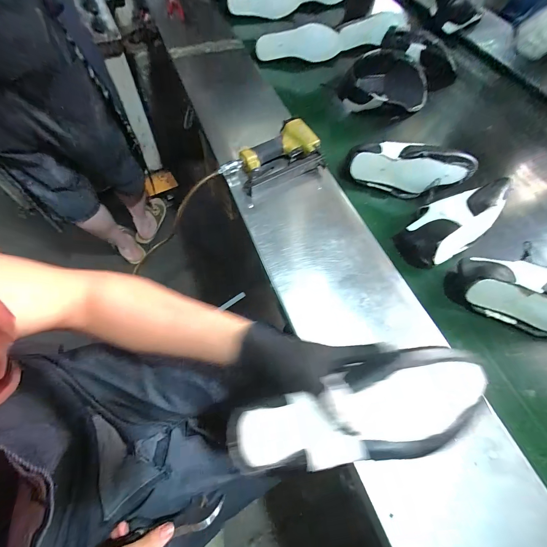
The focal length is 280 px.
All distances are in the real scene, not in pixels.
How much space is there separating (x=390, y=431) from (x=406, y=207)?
1.780ft

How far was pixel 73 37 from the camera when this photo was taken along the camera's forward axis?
587mm

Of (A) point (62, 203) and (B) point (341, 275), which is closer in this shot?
(B) point (341, 275)

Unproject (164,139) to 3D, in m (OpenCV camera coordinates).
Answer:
(-0.553, -0.681, 1.420)

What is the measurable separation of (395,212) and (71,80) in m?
0.823

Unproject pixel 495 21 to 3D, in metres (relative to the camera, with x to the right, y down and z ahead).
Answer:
(0.796, -0.904, 1.022)

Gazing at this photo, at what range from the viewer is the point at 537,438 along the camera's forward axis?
42.1cm

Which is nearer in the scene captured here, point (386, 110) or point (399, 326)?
point (399, 326)

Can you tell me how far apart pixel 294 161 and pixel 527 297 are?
1.622ft

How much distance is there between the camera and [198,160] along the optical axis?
1522 millimetres

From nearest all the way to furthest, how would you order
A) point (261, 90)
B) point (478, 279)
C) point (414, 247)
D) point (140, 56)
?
point (478, 279), point (414, 247), point (261, 90), point (140, 56)

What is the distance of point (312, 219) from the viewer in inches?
21.99

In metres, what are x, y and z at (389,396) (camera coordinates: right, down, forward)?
(0.114, 0.120, 0.270)

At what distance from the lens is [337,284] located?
0.489 meters

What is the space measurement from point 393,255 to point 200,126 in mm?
1122

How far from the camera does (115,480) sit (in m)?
0.367

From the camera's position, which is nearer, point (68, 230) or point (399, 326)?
point (399, 326)

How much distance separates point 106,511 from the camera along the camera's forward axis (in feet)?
1.133

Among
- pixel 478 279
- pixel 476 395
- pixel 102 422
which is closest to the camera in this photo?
pixel 476 395

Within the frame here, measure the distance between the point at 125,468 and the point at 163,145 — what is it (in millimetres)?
1470

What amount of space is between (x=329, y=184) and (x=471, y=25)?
101.2cm

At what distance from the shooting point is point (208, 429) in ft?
1.514

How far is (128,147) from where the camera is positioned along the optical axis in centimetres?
87.6
